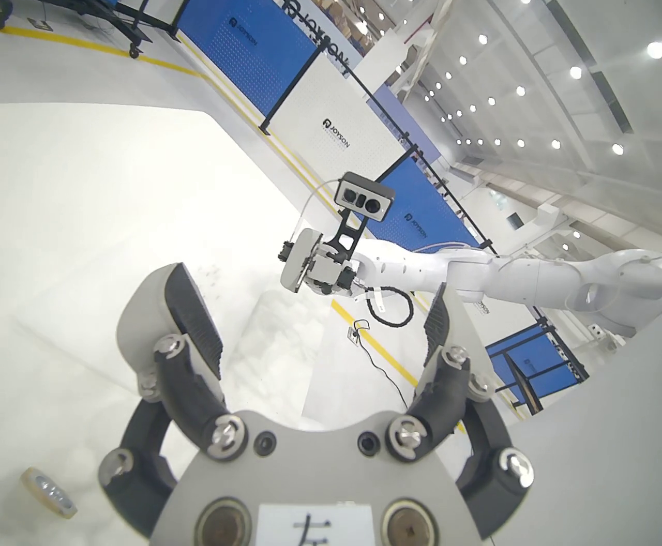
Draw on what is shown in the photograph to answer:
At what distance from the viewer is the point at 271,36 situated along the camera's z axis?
2331 mm

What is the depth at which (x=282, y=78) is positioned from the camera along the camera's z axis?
2512mm

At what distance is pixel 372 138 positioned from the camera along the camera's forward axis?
2647 mm

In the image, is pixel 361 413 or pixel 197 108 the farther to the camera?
pixel 197 108

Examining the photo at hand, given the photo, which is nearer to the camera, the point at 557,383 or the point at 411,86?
the point at 557,383

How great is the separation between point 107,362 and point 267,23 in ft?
10.773

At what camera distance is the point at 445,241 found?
3.007m

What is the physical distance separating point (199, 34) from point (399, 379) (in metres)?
3.918

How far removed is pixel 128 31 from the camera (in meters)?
1.580

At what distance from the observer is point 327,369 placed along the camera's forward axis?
1.541m

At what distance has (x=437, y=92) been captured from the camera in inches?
350.14

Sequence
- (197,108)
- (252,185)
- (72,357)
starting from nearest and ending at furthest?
(72,357) < (252,185) < (197,108)

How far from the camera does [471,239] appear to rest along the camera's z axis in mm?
2938

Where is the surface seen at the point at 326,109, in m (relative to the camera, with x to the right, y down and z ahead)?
(0.045, -1.742, 2.591)

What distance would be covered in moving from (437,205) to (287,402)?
2988 mm

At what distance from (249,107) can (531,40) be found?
9098mm

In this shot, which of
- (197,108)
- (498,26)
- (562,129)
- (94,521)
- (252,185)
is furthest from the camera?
(562,129)

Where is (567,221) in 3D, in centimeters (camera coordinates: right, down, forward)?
(694.4, -147.1, 655.9)

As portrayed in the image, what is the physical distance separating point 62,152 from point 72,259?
17.1 centimetres

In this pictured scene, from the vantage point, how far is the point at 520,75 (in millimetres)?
7305

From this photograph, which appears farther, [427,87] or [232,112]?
[427,87]

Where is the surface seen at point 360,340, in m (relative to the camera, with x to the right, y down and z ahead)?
(0.314, 0.545, 1.986)

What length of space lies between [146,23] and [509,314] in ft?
17.958
